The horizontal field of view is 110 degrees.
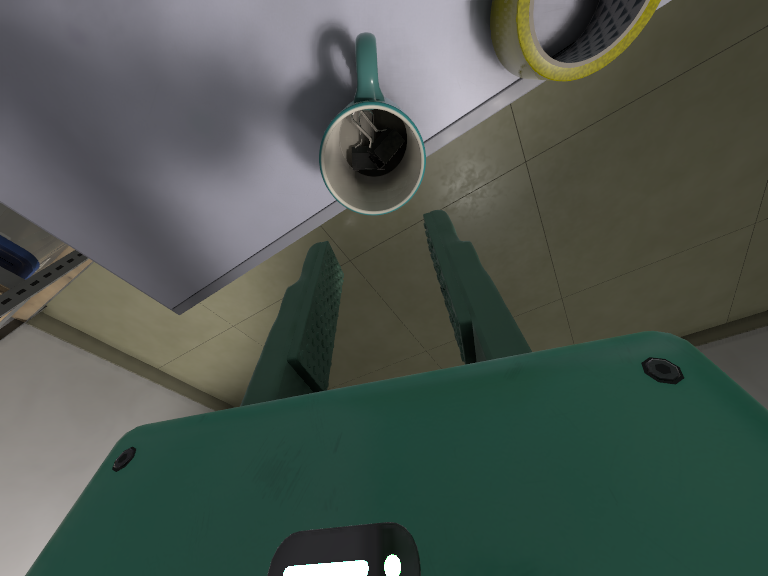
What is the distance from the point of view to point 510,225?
1.155 m

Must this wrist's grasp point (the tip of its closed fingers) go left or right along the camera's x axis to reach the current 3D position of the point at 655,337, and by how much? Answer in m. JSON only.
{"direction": "right", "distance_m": 0.045}

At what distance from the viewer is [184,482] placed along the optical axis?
0.150 ft

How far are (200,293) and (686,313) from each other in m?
2.290

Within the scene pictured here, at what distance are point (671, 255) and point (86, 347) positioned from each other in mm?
3039

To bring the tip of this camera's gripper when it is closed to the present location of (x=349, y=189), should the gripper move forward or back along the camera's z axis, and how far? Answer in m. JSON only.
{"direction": "forward", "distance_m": 0.099}

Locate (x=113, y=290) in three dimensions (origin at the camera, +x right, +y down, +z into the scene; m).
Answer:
(-1.323, 0.012, 1.320)

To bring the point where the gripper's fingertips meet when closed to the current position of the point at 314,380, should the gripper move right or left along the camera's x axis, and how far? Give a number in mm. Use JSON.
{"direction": "left", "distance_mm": 20}

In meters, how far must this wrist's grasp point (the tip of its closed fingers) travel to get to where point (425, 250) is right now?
1.105

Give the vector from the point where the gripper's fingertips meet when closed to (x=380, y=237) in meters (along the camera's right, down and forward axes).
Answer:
(-0.013, -0.192, 1.031)

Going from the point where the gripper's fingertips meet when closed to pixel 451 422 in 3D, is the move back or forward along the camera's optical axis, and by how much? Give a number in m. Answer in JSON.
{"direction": "back", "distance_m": 0.103}

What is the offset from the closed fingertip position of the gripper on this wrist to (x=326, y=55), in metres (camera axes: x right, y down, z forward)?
(-0.048, -0.175, 0.091)

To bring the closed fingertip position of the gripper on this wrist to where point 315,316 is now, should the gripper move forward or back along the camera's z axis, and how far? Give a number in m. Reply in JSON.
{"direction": "back", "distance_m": 0.048}

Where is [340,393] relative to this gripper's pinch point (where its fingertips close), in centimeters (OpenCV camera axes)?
(-0.6, 4.7, -9.3)

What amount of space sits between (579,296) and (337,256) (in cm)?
127.5

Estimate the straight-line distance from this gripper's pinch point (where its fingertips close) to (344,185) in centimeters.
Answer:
12.0

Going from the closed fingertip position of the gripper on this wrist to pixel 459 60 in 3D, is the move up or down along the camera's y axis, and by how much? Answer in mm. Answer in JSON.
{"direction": "up", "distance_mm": 174}

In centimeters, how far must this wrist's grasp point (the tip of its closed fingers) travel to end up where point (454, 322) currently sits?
7.6

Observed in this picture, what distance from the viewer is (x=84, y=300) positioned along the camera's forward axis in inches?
53.33

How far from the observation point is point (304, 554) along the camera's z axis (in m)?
0.034
